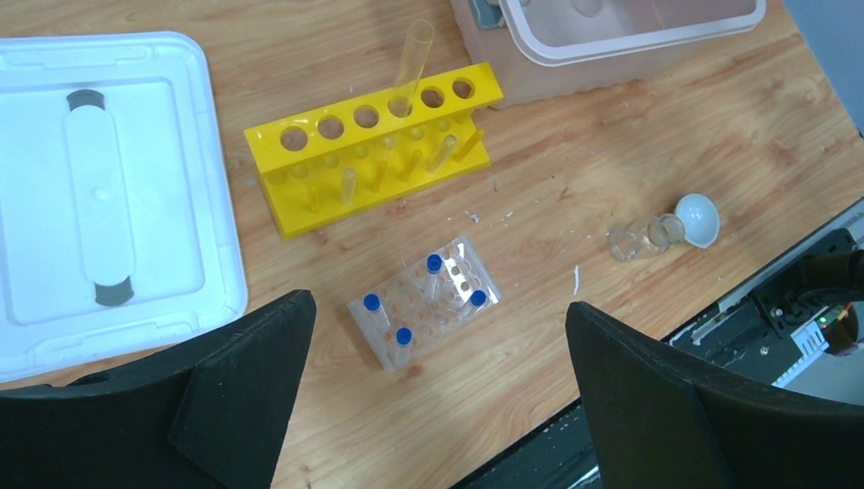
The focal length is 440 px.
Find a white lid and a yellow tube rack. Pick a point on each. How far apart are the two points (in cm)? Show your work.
White lid: at (118, 229), depth ~ 39.2 cm
Yellow tube rack: at (403, 155), depth ~ 45.7 cm
Difference in the image plane ~ 26.5 cm
Depth difference = 45.7 - 39.2 = 6.5 cm
Total distance = sqrt(difference in the image plane**2 + depth difference**2) = sqrt(26.5**2 + 6.5**2) = 27.3 cm
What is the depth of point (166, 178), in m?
0.410
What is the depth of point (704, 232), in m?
0.528
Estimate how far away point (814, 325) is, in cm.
57.2
